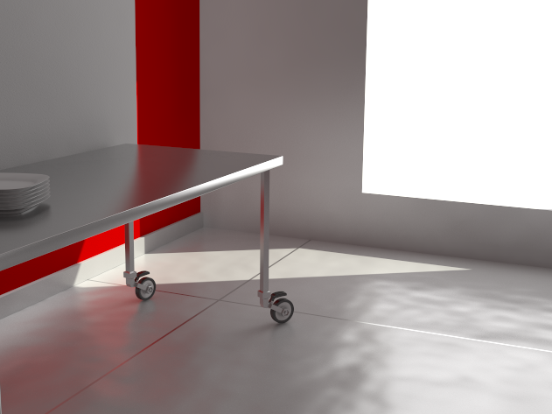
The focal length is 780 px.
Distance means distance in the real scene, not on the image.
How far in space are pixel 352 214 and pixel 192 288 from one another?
3.65 ft

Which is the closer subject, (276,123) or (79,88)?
(79,88)

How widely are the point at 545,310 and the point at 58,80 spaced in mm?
2203

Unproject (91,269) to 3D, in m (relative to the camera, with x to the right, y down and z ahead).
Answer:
(-0.86, 0.29, 3.70)

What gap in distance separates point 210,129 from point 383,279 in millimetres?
1450

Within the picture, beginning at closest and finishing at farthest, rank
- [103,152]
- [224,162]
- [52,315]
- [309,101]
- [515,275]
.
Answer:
[224,162] < [103,152] < [52,315] < [515,275] < [309,101]

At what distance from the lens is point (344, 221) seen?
14.1 ft

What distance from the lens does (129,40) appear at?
130 inches

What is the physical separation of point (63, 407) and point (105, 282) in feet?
4.02

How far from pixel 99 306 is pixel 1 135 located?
95cm

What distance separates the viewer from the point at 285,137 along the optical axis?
14.2 feet

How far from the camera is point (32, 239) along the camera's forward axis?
69.7 inches

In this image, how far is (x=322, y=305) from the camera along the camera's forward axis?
3.36m

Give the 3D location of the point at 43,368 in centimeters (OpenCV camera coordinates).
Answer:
(-79, 55, 273)

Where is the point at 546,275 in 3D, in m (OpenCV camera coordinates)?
(1.33, 0.34, 3.79)

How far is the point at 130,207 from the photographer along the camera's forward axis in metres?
2.09

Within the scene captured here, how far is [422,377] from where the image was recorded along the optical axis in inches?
105

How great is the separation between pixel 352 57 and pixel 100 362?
2136 mm

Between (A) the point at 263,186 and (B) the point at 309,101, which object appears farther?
(B) the point at 309,101

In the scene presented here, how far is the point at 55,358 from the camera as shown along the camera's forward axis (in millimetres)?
2818

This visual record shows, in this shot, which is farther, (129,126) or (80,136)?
(129,126)

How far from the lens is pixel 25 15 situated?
272 centimetres

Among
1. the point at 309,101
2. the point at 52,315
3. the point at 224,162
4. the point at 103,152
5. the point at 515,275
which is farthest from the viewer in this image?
the point at 309,101
